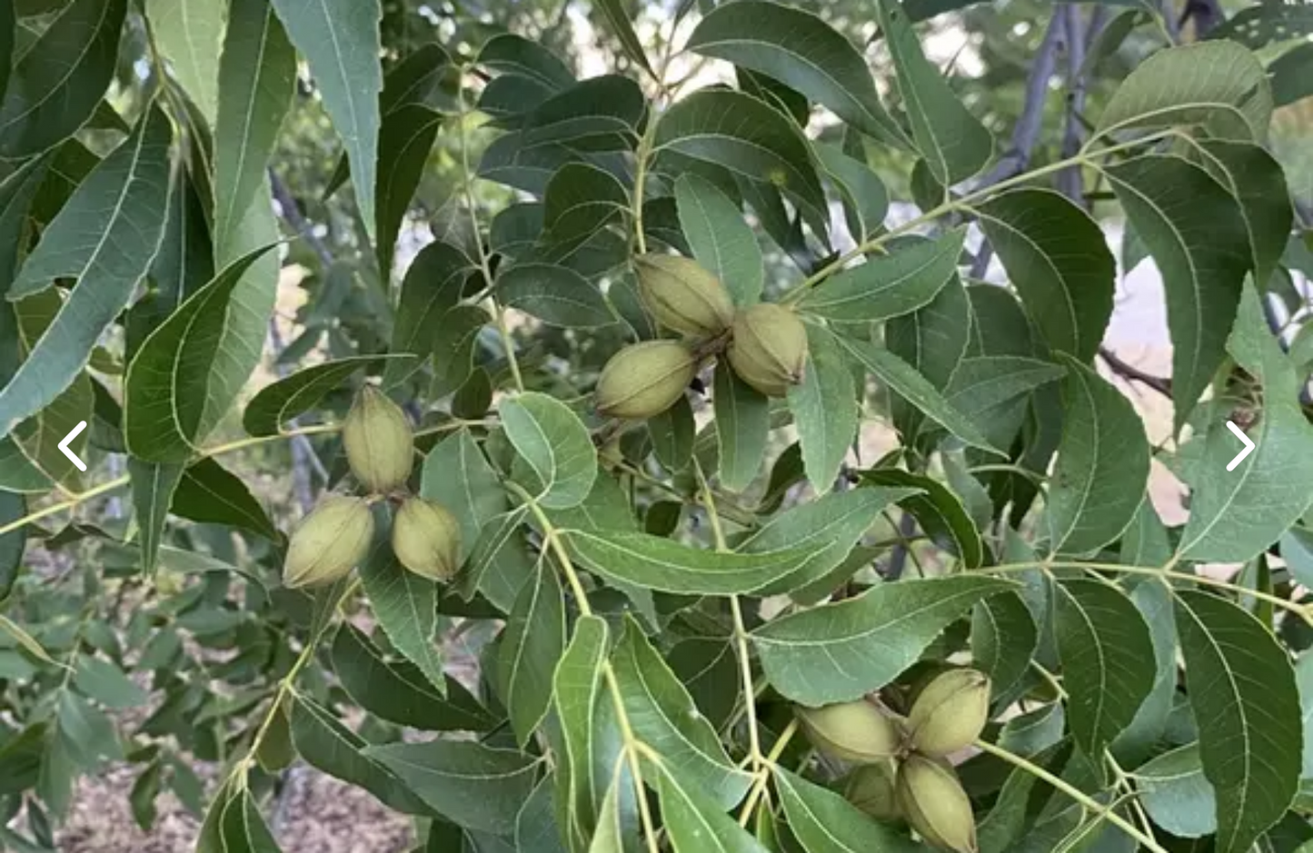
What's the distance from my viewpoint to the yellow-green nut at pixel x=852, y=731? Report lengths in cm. The camera is 68 centimetres from the yellow-green nut at pixel x=852, y=731.
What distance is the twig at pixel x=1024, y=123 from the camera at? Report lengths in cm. Close to 113 centimetres.
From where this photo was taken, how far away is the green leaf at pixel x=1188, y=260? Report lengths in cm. About 79 centimetres from the camera.
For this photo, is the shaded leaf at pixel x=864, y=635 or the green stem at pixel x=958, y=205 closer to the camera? The shaded leaf is nearer.
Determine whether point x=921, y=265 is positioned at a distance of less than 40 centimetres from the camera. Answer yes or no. No.
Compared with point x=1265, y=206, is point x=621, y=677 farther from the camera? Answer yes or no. No.
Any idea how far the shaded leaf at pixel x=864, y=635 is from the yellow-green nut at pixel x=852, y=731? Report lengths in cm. Around 3 centimetres, point to point.
